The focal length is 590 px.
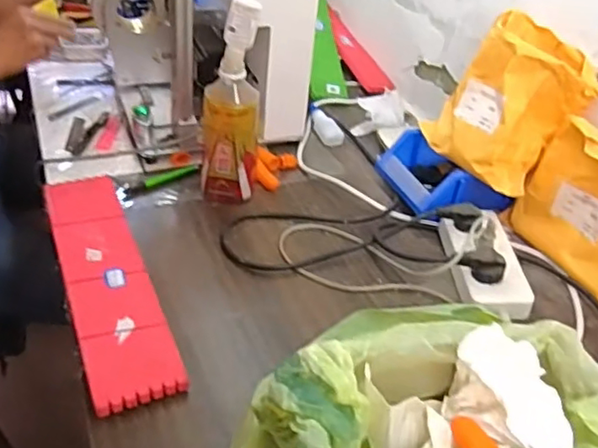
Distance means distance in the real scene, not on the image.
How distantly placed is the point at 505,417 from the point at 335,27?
0.904m

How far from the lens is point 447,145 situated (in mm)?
763

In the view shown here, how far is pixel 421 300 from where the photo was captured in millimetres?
660

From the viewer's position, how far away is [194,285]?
640mm

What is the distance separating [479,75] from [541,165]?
0.135m

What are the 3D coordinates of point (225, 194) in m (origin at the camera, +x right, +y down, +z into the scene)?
(-0.093, -0.038, 0.755)

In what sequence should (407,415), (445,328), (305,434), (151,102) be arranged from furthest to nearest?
1. (151,102)
2. (445,328)
3. (407,415)
4. (305,434)

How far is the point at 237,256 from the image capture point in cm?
68.8

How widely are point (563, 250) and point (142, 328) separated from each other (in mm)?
491

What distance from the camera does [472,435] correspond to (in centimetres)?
44.6

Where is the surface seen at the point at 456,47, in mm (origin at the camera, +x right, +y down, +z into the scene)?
(238, -267, 884)

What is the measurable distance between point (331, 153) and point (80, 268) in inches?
16.00

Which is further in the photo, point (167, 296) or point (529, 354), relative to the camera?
point (167, 296)

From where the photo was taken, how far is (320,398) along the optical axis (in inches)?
16.15

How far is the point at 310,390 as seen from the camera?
41.9 centimetres

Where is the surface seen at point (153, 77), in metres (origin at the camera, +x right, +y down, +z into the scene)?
(-0.235, -0.237, 0.960)

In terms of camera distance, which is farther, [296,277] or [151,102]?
[151,102]

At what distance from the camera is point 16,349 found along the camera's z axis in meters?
0.885

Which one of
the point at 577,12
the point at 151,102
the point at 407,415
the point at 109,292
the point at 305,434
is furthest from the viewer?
the point at 151,102

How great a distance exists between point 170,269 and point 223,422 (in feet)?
0.644

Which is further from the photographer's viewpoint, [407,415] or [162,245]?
[162,245]

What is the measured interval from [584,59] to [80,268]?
61.5 centimetres

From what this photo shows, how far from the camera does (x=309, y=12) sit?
2.494ft
